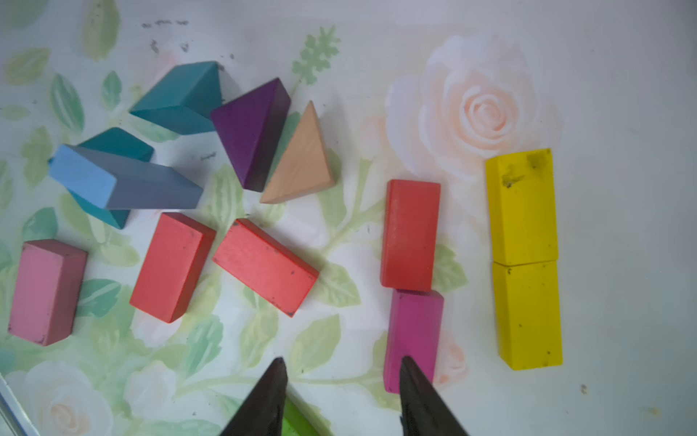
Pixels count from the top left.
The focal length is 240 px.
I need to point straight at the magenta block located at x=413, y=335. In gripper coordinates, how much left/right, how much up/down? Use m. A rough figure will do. right 0.04 m / down 0.03 m
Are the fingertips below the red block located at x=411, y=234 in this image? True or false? true
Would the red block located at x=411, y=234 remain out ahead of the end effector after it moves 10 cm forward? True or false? false
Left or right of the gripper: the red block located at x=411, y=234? right
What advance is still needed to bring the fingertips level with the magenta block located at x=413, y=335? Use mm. ~43 mm
